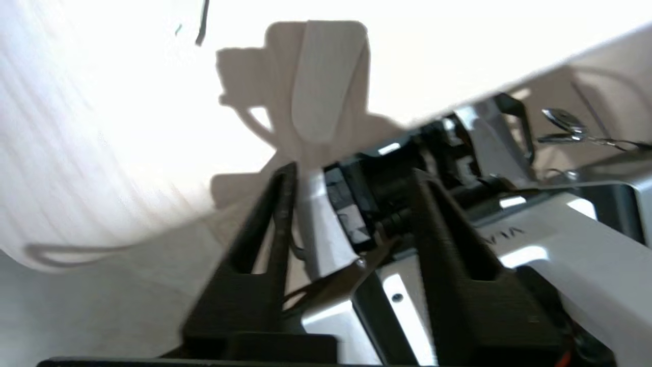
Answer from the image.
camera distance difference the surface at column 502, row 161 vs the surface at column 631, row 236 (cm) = 40.5
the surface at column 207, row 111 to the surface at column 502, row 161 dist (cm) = 69.1
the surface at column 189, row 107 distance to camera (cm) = 15.2
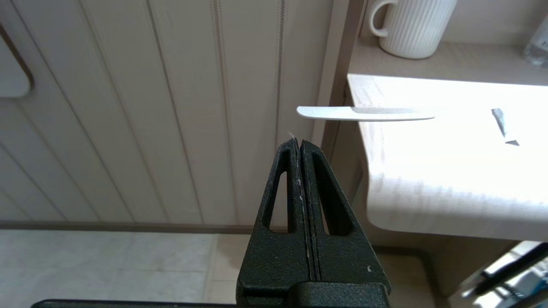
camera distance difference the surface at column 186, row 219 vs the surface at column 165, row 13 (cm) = 49.2
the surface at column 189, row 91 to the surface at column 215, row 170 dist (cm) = 27.0
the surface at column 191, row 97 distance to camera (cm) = 64.5
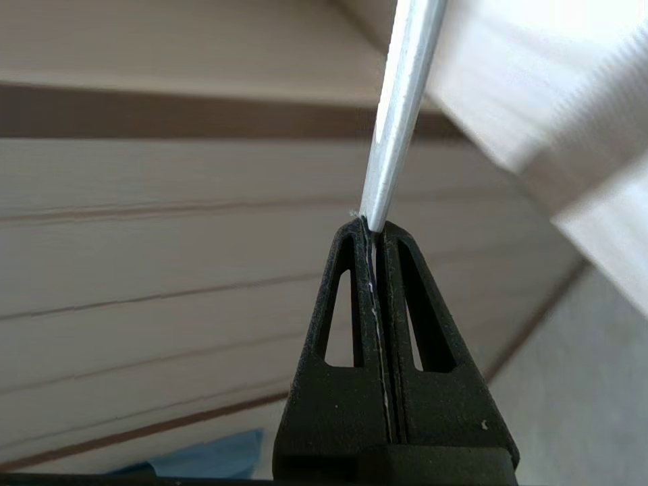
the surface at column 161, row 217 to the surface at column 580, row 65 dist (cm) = 38.0
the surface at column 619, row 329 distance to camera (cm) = 83.8
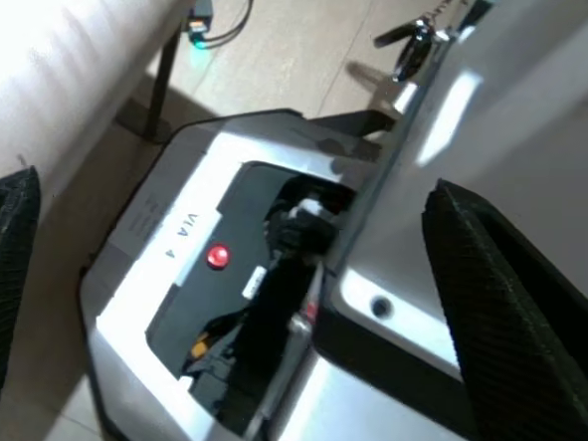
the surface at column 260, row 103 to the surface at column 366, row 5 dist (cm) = 27.9
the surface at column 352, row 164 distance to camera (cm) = 82.0
